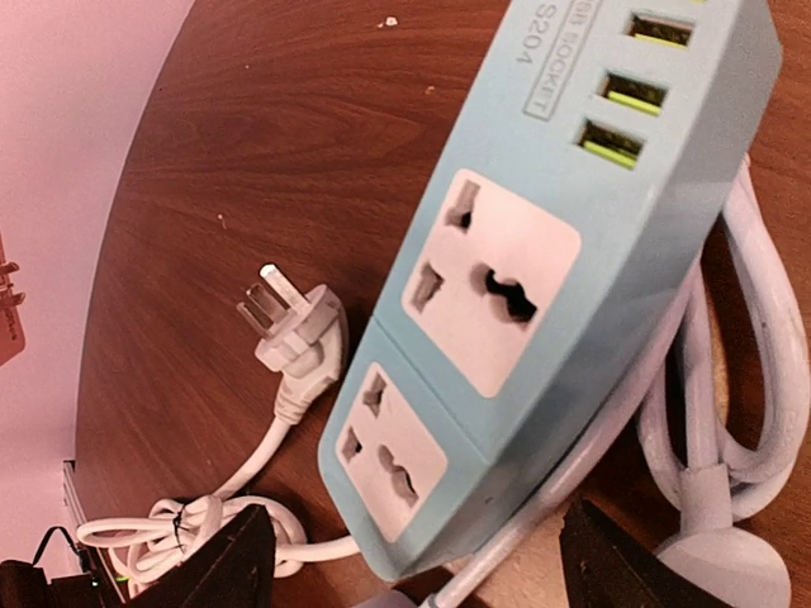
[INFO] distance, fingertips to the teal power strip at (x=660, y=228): 8.3 cm
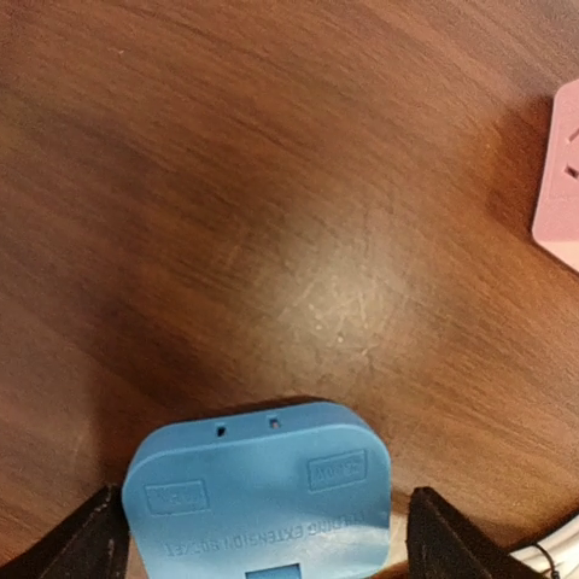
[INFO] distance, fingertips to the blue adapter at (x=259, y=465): 1.8 cm
